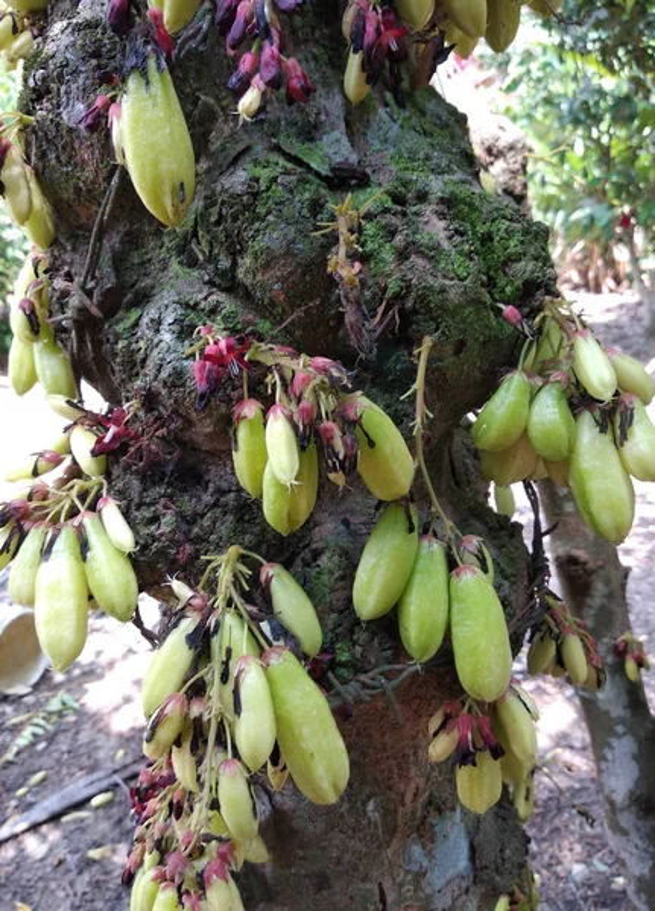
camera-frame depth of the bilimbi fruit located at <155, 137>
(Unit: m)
0.421 m.
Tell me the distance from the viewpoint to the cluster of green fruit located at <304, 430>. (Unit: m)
Its depth is about 0.414 m.
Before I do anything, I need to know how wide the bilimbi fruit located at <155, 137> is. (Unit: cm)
roughly 2.5 cm
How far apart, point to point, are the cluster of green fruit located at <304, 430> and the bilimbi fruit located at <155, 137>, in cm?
It's about 12.3 cm.
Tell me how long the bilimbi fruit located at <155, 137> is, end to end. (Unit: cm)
Probably 7.2 cm.
